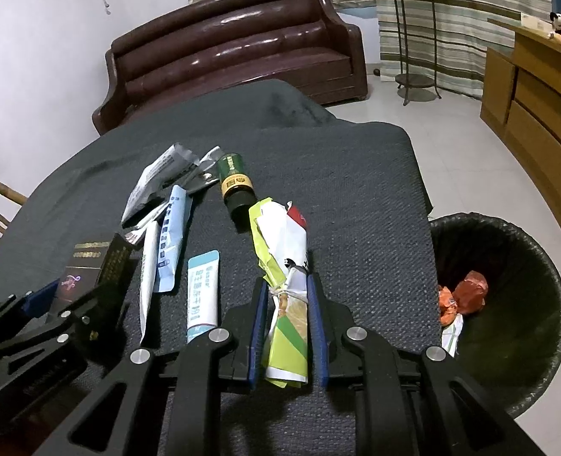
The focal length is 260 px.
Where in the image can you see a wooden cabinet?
(558, 104)

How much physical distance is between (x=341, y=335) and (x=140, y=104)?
2116mm

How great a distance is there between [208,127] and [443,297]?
42.0cm

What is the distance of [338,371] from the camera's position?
0.214 ft

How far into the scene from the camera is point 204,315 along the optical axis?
0.130 meters

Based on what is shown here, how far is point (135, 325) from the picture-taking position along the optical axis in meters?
0.145

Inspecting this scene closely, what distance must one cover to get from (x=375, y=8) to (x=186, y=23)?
1.487 m

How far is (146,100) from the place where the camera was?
1674 millimetres

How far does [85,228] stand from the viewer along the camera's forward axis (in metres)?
0.237

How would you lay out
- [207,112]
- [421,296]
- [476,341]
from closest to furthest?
[421,296], [476,341], [207,112]

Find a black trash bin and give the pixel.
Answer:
(537, 275)

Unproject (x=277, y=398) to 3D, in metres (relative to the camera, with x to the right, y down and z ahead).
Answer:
(-0.002, 0.078, 0.100)

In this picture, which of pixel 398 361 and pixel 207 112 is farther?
pixel 207 112

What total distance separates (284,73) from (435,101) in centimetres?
103.6

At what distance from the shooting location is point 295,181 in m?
0.197

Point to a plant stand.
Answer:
[410,20]

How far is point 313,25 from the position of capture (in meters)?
1.519

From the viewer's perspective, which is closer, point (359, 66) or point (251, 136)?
point (251, 136)

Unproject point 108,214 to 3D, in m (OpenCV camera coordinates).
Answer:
(-0.188, -0.013, 0.240)

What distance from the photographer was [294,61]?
1.439m
